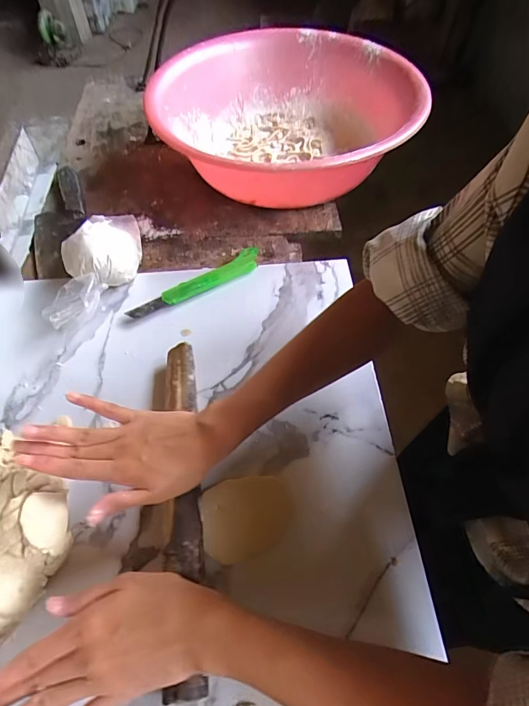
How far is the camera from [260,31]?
694 millimetres

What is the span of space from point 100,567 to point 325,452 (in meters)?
0.235

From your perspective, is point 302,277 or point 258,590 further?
point 302,277

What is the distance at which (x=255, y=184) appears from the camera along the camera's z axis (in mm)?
530

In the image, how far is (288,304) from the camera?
0.506 metres

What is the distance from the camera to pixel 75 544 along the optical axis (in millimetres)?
361

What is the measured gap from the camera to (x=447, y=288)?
29.0 cm

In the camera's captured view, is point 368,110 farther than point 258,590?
Yes

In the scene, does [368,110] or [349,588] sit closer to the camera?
[349,588]

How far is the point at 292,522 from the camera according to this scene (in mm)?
373

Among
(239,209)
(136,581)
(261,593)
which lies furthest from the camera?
(239,209)

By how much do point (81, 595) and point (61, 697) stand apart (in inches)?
2.30

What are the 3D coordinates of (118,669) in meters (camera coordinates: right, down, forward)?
(-0.099, 0.214, 0.267)

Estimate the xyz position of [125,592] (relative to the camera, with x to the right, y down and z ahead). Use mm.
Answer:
(-100, 173, 285)

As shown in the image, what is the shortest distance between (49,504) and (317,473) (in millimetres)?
243

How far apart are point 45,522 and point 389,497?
0.307m

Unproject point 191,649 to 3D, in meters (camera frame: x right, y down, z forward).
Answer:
(-0.050, 0.201, 0.266)

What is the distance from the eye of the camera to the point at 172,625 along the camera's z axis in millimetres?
272

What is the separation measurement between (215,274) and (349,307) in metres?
0.225

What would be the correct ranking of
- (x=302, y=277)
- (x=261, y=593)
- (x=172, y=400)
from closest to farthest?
(x=261, y=593) < (x=172, y=400) < (x=302, y=277)

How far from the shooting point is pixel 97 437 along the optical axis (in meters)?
0.345

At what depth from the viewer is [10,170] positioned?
5.937 feet

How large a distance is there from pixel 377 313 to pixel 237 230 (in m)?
0.326
